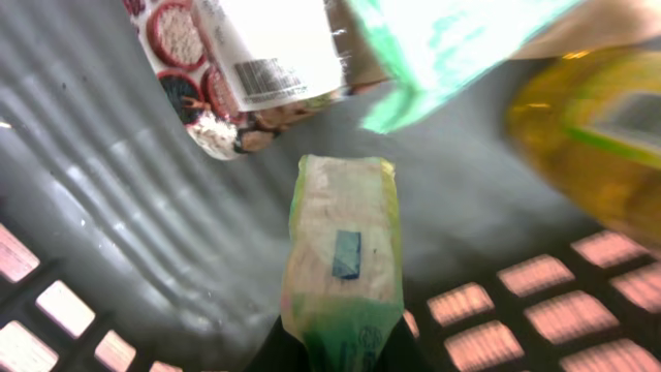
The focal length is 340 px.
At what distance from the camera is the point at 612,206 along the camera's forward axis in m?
0.104

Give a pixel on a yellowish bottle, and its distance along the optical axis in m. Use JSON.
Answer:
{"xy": [598, 134], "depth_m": 0.108}

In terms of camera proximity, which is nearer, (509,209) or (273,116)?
(273,116)

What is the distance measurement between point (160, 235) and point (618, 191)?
0.188 m

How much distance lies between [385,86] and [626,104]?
3.20 inches

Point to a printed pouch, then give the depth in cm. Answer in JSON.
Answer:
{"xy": [258, 71], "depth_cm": 11.1}

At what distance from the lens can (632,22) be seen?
0.133m

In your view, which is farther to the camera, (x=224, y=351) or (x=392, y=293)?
(x=224, y=351)

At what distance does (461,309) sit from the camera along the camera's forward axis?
153 mm

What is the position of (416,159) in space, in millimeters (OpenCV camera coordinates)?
(40, -13, 157)

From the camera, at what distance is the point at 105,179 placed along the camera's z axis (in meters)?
0.156

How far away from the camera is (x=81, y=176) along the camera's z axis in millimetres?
155

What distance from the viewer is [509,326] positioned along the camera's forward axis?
13.7 cm

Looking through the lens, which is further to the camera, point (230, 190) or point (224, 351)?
point (224, 351)

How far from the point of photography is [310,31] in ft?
0.325

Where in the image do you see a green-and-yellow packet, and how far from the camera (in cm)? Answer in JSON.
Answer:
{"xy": [341, 257], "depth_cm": 7.5}

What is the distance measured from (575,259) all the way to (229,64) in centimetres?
16.1

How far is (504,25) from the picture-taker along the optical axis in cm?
8.8

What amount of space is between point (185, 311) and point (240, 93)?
0.439 feet

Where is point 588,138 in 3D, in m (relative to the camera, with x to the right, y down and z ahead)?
(0.086, -0.016, 0.111)
